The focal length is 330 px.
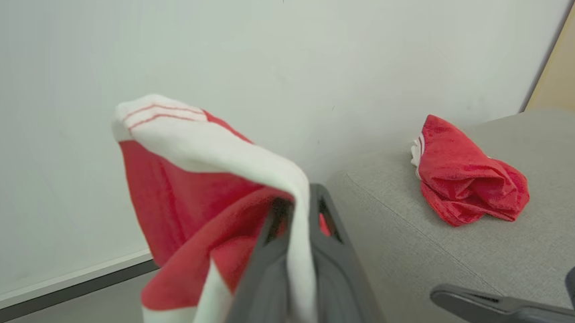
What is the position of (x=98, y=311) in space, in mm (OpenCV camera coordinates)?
(-397, 316, 676)

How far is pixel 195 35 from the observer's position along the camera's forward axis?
0.59m

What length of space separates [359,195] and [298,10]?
0.40 metres

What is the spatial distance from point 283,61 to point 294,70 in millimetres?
38

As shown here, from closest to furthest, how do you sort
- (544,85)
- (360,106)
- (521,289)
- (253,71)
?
(521,289)
(253,71)
(360,106)
(544,85)

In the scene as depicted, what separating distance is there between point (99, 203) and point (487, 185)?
26.98 inches

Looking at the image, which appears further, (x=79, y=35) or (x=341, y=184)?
(x=341, y=184)

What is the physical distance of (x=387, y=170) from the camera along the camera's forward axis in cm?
61.9

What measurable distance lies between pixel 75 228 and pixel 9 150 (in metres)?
0.19

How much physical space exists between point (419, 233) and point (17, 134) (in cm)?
65.1

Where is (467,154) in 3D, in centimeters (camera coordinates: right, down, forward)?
(28.3, -1.1, 50.5)

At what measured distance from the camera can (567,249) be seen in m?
0.45

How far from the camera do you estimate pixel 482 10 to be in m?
1.02

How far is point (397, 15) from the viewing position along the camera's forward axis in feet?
2.74

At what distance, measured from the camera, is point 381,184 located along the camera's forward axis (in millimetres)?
592

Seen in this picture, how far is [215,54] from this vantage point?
2.059 ft

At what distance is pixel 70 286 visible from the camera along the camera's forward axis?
0.68 m

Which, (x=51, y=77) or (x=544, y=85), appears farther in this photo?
(x=544, y=85)

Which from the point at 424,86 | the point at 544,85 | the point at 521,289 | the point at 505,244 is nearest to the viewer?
the point at 521,289

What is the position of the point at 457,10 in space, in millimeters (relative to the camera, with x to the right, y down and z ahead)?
(504, -450, 953)

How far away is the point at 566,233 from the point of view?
18.70 inches

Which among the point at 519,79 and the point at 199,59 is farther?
the point at 519,79

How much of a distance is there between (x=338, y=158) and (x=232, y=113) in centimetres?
38.3
